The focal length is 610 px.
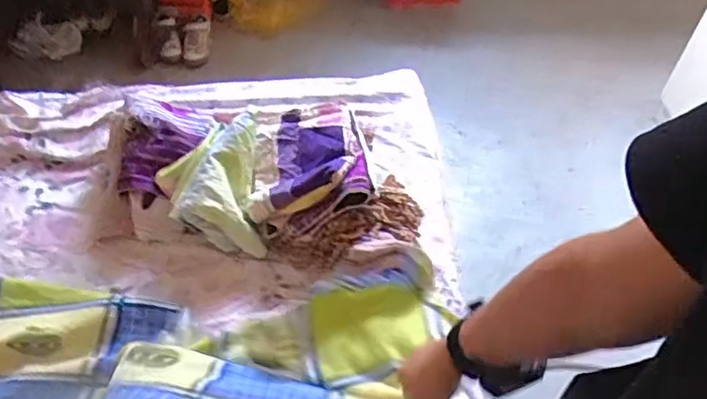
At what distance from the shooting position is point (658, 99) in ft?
5.299

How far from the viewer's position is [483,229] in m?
1.524

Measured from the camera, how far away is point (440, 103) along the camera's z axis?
162.3 centimetres

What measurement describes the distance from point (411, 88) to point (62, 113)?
2.256 feet

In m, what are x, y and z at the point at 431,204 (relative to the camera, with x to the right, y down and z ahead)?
(0.141, 0.009, 1.092)

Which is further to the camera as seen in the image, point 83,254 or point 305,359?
point 83,254

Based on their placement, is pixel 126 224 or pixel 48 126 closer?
pixel 126 224

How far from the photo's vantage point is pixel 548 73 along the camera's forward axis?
62.73 inches

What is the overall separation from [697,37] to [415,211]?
3.417ft

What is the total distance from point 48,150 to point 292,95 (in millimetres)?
480

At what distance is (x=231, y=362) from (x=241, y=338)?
1.70 inches

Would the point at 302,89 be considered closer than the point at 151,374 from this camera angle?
No

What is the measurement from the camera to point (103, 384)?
929 mm

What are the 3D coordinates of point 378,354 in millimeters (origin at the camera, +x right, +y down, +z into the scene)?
(33, 205, 809)

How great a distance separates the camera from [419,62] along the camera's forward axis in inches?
66.89

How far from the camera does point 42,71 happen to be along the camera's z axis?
1.899 meters

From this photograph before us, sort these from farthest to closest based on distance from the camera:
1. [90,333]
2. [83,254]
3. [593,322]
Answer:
[83,254], [90,333], [593,322]

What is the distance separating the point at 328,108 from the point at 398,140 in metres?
0.158

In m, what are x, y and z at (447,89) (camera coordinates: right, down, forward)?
(0.251, -0.292, 1.624)

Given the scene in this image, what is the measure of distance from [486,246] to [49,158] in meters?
0.994

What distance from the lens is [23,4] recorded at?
5.759ft

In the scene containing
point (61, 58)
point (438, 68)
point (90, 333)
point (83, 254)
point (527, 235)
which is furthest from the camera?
point (61, 58)

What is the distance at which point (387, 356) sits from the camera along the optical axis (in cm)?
80.2
